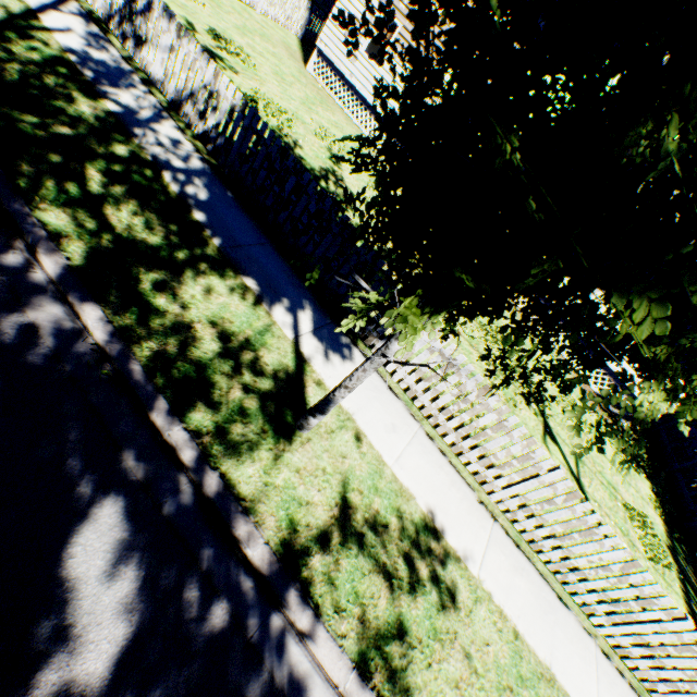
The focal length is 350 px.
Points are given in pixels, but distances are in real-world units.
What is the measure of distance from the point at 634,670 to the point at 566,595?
1.47m

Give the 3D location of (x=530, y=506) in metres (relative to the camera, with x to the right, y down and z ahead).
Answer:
(2.83, 2.46, 5.40)

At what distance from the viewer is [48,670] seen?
2.17 m

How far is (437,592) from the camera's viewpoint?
4.03m

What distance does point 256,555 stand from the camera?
3.12 m

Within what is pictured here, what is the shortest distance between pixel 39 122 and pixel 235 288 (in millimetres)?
3195

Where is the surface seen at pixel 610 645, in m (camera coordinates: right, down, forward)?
(4.07, 4.62, 5.42)

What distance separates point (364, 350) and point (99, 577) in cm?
428

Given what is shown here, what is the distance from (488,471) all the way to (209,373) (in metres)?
4.49

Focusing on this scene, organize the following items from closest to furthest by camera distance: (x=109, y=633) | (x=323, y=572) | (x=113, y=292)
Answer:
1. (x=109, y=633)
2. (x=323, y=572)
3. (x=113, y=292)

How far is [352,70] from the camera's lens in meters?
14.6

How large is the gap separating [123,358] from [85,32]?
7.12 metres

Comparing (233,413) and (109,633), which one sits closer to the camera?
(109,633)

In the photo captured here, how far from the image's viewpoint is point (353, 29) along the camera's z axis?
2035 mm

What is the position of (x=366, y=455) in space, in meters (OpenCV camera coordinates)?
(0.24, 1.41, 4.58)

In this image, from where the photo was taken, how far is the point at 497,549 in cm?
506

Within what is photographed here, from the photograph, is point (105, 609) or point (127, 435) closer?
point (105, 609)

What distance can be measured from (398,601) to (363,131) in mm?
16756

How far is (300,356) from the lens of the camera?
489cm

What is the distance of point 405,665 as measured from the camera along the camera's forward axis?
3.35 m

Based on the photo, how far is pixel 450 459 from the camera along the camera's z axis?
561 centimetres

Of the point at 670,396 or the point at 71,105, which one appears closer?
the point at 670,396

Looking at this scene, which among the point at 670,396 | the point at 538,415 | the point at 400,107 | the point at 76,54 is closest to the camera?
the point at 400,107
